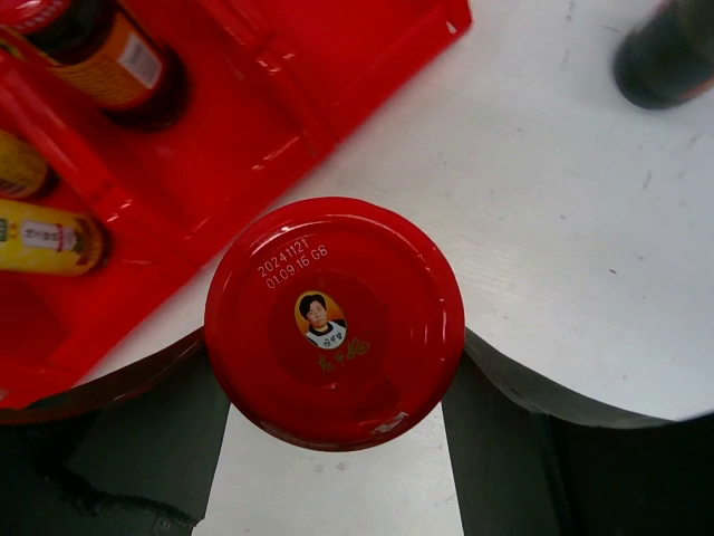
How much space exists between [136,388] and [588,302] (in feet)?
0.993

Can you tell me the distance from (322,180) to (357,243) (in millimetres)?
217

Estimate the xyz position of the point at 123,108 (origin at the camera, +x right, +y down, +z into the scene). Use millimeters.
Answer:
(-143, -101, 265)

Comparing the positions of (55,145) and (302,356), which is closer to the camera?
(302,356)

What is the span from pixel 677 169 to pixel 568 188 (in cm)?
7.8

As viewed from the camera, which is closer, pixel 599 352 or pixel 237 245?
pixel 237 245

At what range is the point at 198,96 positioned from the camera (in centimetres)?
31.4

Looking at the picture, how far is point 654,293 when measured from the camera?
304 millimetres

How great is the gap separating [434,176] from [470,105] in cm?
5.8

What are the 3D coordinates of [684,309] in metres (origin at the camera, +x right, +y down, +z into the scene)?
(0.230, 0.025, 0.303)

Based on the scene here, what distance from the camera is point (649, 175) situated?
30.6cm

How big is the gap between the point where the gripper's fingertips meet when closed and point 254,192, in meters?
0.155

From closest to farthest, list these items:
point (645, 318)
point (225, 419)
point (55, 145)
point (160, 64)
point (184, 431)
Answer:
point (184, 431) → point (225, 419) → point (55, 145) → point (160, 64) → point (645, 318)

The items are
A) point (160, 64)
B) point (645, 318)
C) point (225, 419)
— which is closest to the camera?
point (225, 419)

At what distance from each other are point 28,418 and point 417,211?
10.83 inches

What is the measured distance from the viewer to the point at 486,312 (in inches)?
12.11

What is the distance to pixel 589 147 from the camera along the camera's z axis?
30.8 cm

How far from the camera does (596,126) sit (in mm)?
308

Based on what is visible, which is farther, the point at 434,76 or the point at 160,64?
the point at 434,76

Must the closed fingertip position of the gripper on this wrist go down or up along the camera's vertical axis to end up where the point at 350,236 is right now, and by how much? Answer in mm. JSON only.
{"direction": "up", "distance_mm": 26}

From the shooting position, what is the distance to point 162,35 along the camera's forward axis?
0.315 m

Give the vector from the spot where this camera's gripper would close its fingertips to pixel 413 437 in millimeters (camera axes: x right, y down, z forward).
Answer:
(46, 98, 158)

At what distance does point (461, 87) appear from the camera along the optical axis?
31.2 centimetres

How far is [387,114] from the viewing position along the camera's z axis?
1.027ft

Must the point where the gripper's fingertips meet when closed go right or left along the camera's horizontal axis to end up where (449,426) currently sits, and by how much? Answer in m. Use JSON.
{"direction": "right", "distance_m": 0.032}

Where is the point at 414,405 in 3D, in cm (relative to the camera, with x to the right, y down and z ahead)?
(1.4, 3.3, 10.9)

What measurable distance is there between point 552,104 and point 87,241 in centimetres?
33.3
